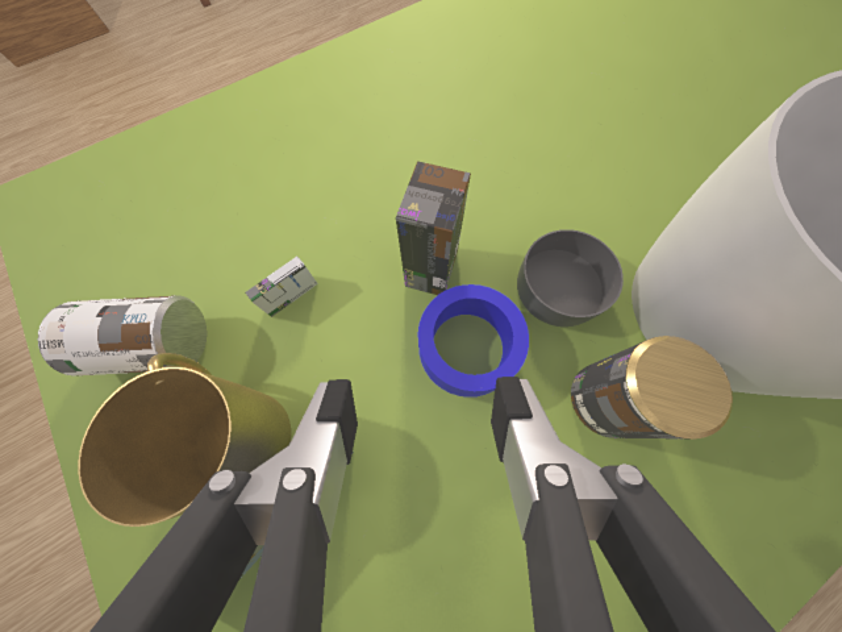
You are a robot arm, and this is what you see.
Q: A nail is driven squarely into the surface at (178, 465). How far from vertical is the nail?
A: 87°
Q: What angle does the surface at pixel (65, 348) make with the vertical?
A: 58°
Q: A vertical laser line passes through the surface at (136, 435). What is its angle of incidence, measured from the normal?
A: 89°
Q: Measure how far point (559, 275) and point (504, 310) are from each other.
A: 11 cm
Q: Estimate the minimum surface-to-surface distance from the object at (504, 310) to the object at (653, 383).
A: 6 cm
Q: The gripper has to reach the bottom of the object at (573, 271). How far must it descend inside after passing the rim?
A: 4 cm
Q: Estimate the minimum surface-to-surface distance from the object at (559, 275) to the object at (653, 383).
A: 4 cm
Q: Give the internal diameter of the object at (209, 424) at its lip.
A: 10 cm
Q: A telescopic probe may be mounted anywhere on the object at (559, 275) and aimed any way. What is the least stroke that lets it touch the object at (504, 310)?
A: 3 cm
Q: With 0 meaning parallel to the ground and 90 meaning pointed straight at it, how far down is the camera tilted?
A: 70°
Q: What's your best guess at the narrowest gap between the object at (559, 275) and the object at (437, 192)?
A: 7 cm
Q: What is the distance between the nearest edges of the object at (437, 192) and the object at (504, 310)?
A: 1 cm
